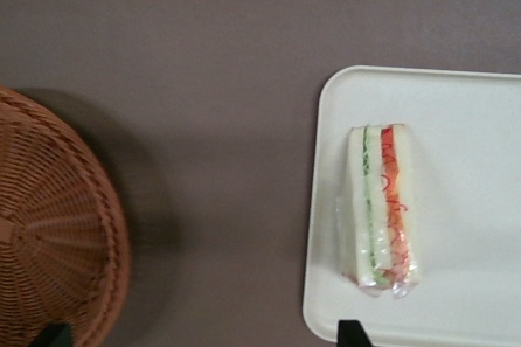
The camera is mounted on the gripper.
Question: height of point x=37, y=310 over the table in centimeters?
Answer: 1.5

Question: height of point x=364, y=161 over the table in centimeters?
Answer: 1.6

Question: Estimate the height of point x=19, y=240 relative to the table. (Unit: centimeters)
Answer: 1.8

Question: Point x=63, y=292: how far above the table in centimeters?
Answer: 1.6

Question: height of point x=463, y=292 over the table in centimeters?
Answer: 0.0

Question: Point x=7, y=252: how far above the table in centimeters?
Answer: 1.8

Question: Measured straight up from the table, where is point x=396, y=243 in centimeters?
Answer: 5.8

